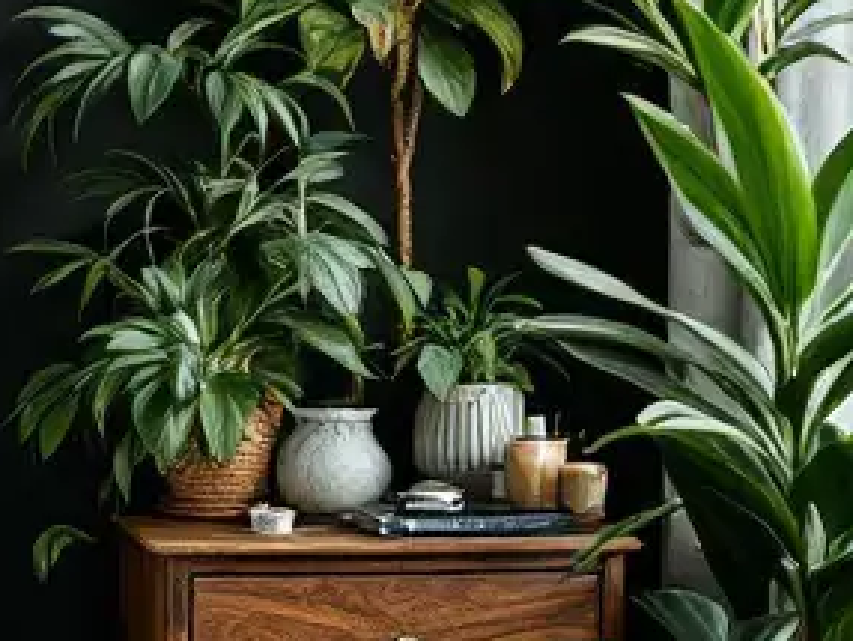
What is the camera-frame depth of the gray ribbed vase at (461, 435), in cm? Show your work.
Edge pixels: (412, 430), (521, 429)
Actual size across the line of sight ≈ 13.6 cm
Apparent size = √((521 − 412)² + (430 − 429)²) = 109 px
Focal length ≈ 2760 px
Depth = focal length × actual size ÷ apparent size = 2760 × 13.6 ÷ 109 = 344.4 cm
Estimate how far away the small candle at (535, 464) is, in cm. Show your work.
Edge pixels: (541, 417), (524, 512)
Actual size across the line of sight ≈ 11.7 cm
Apparent size = √((541 − 524)² + (512 − 417)²) = 97 px
Depth = focal length × actual size ÷ apparent size = 2760 × 11.7 ÷ 97 = 332.9 cm
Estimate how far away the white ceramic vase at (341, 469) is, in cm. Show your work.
Edge pixels: (275, 469), (392, 469)
Actual size across the line of sight ≈ 14.3 cm
Apparent size = 392 − 275 = 117 px
Depth = focal length × actual size ÷ apparent size = 2760 × 14.3 ÷ 117 = 337.3 cm
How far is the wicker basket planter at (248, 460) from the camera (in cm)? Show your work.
Edge pixels: (164, 501), (283, 419)
Actual size across the line of sight ≈ 17.9 cm
Apparent size = √((283 − 164)² + (501 − 419)²) = 145 px
Depth = focal length × actual size ÷ apparent size = 2760 × 17.9 ÷ 145 = 340.7 cm
